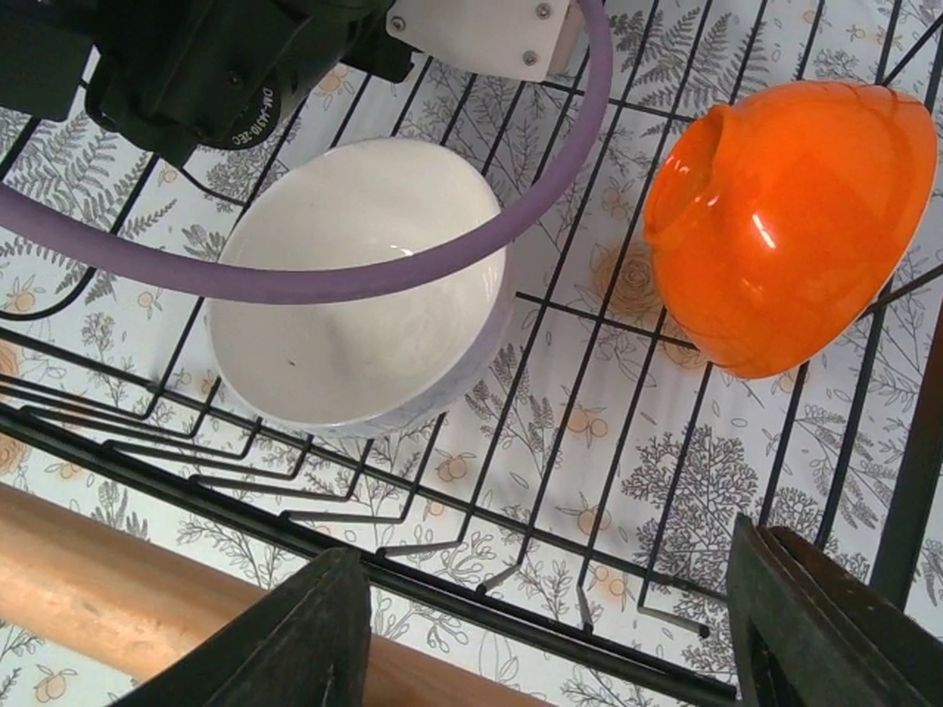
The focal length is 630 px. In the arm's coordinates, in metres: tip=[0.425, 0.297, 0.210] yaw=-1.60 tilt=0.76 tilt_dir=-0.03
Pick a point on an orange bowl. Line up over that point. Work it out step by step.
Orange bowl: at (791, 190)
Spot straight below the gripper: (551, 571)
Offset right in the picture ≈ 0.078 m
Offset up in the picture ≈ 0.117 m
Picture right, in the arm's axes = (cos(yaw), sin(yaw)) = (cos(-1.60), sin(-1.60)) = (-0.029, -1.000)
Picture up, in the arm's axes = (-sin(yaw), cos(yaw)) = (1.000, -0.029)
Move = offset right * picture right + offset up * picture up = 0.078 * (-0.029, -1.000) + 0.117 * (1.000, -0.029) = (0.115, -0.081) m
New position = tip + move = (0.425, 0.297) + (0.115, -0.081) = (0.540, 0.216) m
Distance to move = sqrt(0.115^2 + (-0.081)^2) = 0.141 m
Already lined up (within 0.02 m)? 0.141 >= 0.02, so no
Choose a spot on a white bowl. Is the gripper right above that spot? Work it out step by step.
White bowl: at (348, 368)
Spot straight below the gripper: (551, 571)
Offset right in the picture ≈ -0.082 m
Offset up in the picture ≈ 0.080 m
Picture right, in the arm's axes = (cos(yaw), sin(yaw)) = (cos(-1.60), sin(-1.60)) = (-0.029, -1.000)
Picture up, in the arm's axes = (-sin(yaw), cos(yaw)) = (1.000, -0.029)
Move = offset right * picture right + offset up * picture up = -0.082 * (-0.029, -1.000) + 0.080 * (1.000, -0.029) = (0.082, 0.080) m
New position = tip + move = (0.425, 0.297) + (0.082, 0.080) = (0.507, 0.377) m
Distance to move = sqrt(0.082^2 + 0.080^2) = 0.115 m
Lined up (within 0.02 m)? 0.115 >= 0.02, so no
